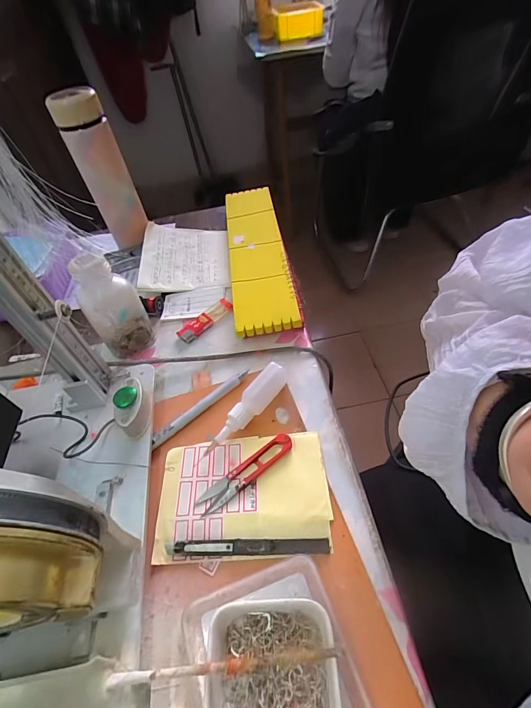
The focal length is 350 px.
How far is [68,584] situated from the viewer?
17.0cm

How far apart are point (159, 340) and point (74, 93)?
318 millimetres

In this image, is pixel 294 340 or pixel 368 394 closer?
pixel 294 340

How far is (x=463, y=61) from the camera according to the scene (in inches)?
32.76

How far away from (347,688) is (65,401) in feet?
1.150

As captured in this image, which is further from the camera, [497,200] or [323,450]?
[497,200]

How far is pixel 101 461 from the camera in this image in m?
0.338

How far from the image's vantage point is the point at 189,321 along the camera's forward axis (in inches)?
18.57

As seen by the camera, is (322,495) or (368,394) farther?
(368,394)

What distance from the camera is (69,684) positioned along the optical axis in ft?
0.756

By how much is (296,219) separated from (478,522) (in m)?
1.523

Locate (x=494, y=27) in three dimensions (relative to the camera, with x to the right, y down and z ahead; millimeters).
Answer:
(511, -727, 782)

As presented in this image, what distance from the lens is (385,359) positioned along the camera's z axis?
1.240m

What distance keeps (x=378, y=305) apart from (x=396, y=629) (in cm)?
120.4

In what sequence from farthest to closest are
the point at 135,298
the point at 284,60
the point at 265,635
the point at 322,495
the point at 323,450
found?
the point at 284,60 → the point at 135,298 → the point at 323,450 → the point at 322,495 → the point at 265,635

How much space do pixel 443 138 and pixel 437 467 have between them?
1.148 meters

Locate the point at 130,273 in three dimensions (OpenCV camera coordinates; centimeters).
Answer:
(-21.6, -12.9, 56.4)

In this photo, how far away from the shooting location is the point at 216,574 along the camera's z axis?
28.3 centimetres

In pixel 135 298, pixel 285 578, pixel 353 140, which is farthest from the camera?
pixel 353 140

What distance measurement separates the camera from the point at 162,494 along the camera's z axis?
32.4cm

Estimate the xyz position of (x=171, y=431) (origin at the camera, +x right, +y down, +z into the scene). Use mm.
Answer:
(-97, 80, 361)

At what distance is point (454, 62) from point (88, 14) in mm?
1141

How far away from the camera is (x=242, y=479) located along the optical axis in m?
0.322
